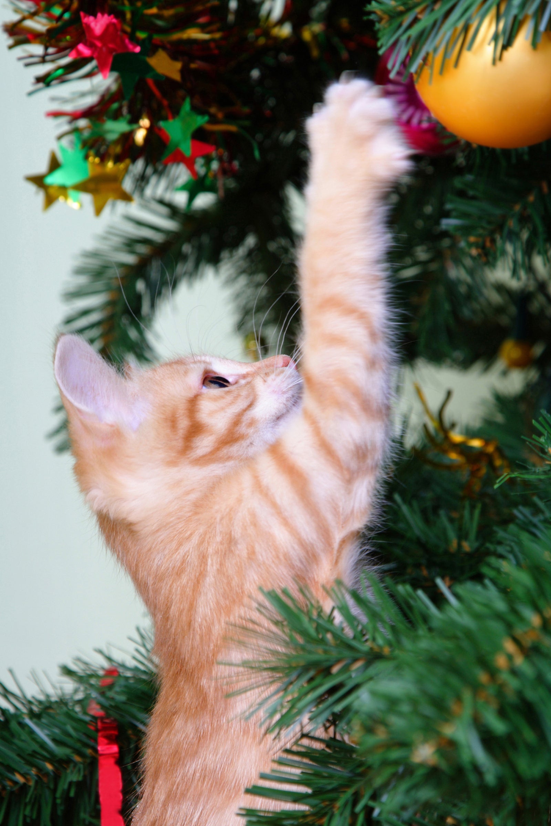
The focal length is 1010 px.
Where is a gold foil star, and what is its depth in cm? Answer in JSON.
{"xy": [105, 182], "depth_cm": 41.9}
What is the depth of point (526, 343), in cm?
55.4
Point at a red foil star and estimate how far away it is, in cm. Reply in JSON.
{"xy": [102, 40], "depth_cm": 35.7}
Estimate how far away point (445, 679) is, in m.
0.222
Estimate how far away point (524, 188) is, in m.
0.378
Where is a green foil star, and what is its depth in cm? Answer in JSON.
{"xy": [183, 129], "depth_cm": 37.2}
